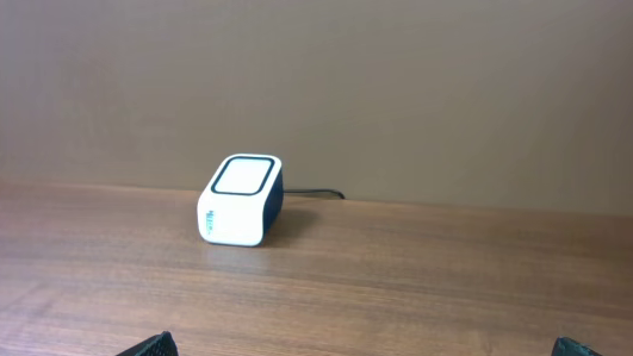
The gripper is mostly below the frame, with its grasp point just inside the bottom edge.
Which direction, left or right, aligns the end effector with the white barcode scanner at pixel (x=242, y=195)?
Left
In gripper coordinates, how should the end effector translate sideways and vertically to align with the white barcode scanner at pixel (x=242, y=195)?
0.16 meters left and 0.11 meters down
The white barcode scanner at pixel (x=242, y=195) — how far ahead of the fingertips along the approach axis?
0.38 meters
